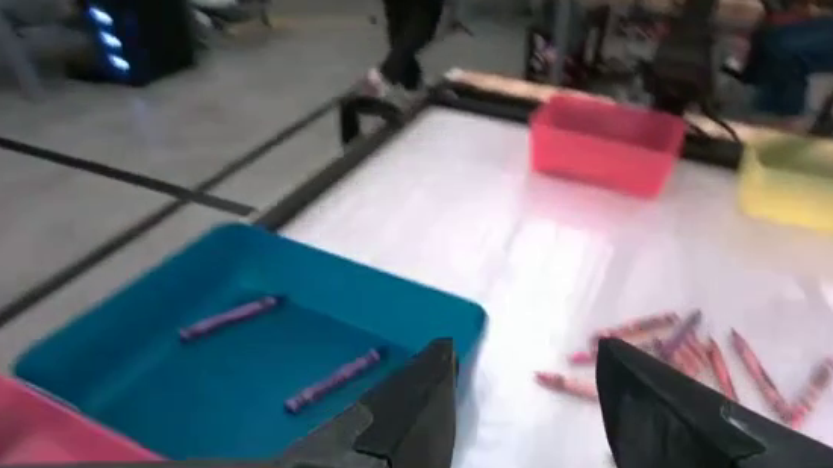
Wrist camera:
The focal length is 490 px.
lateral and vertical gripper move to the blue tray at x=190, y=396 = 228 mm to the left and 151 mm down.
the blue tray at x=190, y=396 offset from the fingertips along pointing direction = 215 mm.
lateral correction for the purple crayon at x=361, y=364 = Left.
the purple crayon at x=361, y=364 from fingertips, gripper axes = 108 mm to the left, 144 mm down and 252 mm forward.
